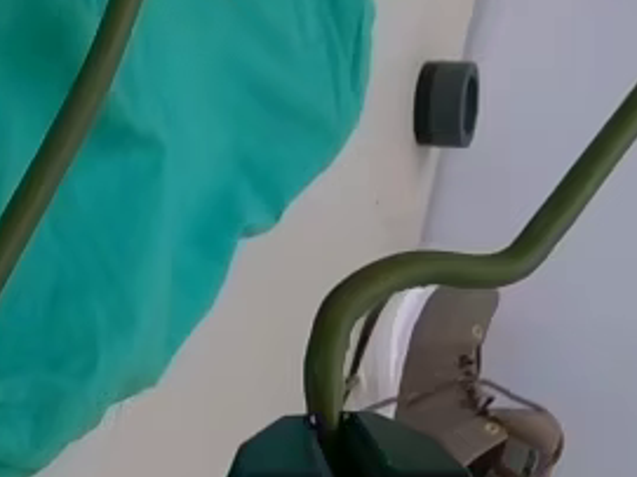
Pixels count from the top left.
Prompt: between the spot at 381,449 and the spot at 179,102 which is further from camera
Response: The spot at 179,102 is the farther one.

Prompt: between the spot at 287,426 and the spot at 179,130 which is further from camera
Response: The spot at 179,130 is the farther one.

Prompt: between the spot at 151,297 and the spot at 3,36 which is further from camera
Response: The spot at 151,297 is the farther one.

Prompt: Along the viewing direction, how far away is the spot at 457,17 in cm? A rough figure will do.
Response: The spot at 457,17 sits about 78 cm away.

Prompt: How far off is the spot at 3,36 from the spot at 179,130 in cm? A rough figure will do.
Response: It comes to 10 cm.

